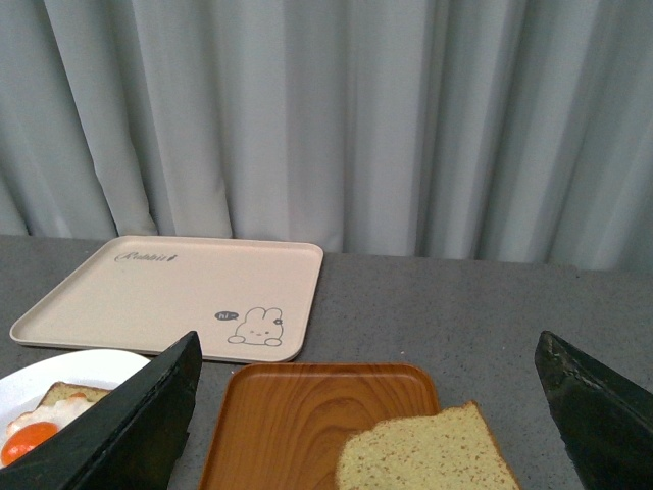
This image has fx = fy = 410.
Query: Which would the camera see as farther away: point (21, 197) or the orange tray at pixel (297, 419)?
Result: point (21, 197)
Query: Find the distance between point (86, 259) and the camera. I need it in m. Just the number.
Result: 0.680
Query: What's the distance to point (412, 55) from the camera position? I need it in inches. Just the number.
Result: 20.9
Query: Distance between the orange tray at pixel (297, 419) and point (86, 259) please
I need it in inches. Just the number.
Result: 19.2
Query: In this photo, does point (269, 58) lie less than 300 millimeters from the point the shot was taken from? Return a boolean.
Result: False
